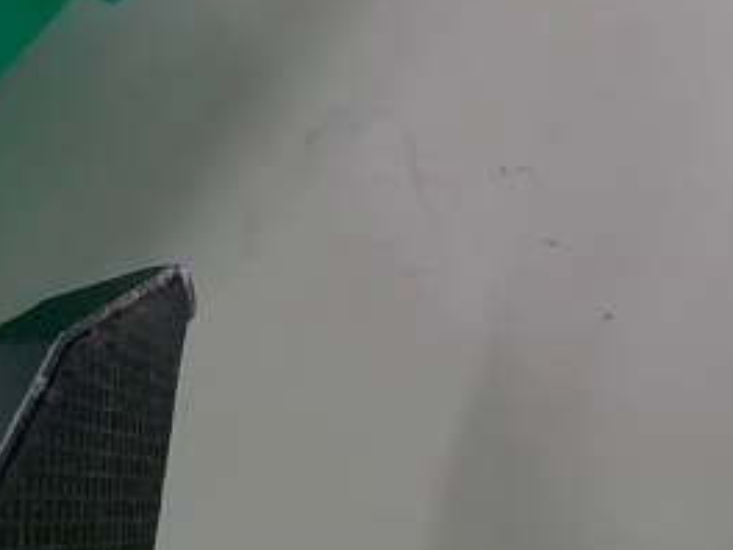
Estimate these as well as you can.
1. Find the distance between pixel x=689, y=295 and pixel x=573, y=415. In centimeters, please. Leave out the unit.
3.4
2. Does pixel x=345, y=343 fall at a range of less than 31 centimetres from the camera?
Yes
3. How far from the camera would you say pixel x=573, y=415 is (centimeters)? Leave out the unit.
17.9
